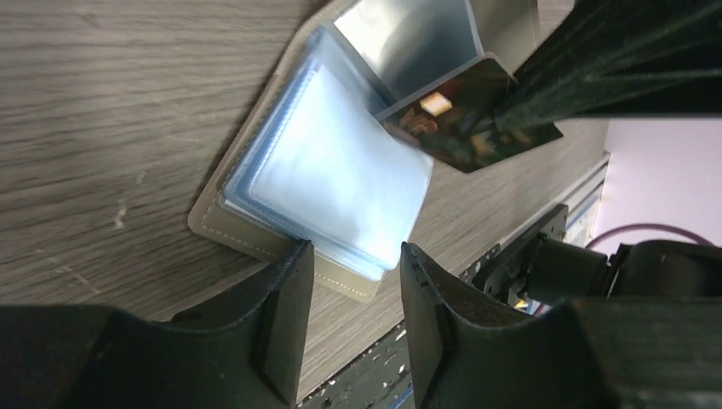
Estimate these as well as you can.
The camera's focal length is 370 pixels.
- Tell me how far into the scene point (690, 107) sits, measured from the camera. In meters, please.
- 0.124 m.
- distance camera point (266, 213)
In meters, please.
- 0.130 m.
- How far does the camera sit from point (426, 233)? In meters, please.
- 0.224 m.
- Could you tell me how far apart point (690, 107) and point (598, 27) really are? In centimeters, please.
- 4.9 cm.
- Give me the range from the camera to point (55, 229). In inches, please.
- 3.6 in.
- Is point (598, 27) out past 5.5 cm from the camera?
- Yep.
